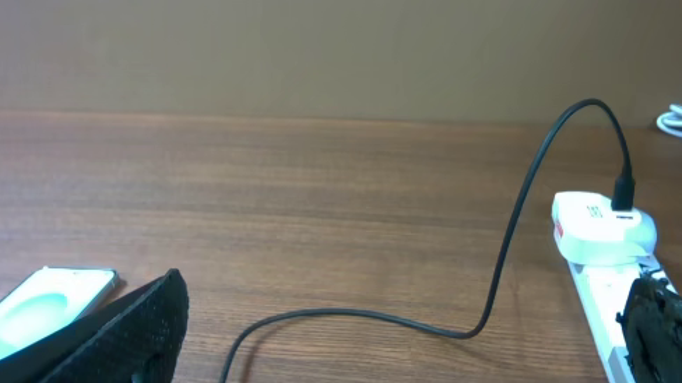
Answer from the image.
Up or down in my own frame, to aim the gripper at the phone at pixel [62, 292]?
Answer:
Move the gripper down.
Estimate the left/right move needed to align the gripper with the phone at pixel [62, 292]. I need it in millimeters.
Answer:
256 millimeters left, roughly.
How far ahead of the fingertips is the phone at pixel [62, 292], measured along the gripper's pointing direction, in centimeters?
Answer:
Estimated 17.9 centimeters.
